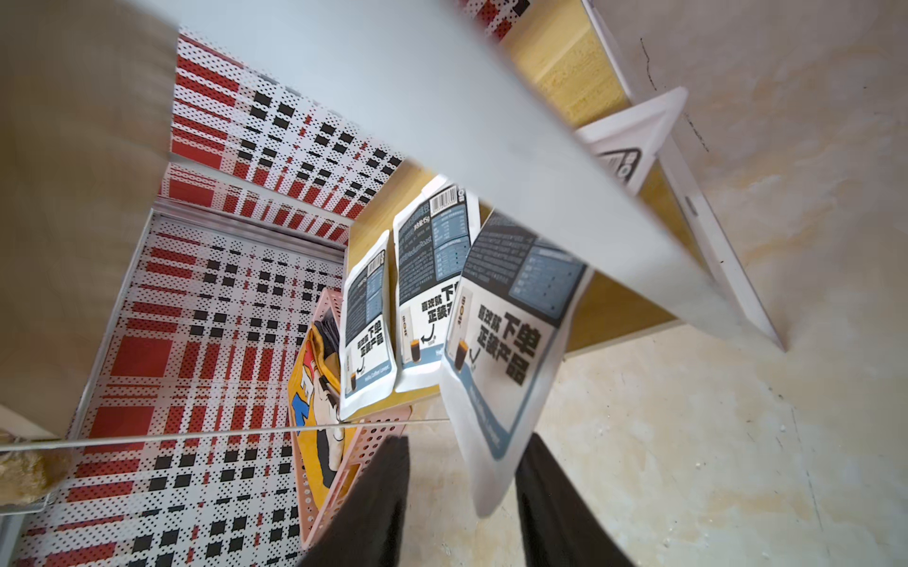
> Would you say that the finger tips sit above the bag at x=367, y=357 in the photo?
No.
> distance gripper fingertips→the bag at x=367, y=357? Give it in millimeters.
Roughly 162 mm.
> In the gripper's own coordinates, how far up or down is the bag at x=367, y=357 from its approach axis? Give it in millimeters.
Down 70 mm.
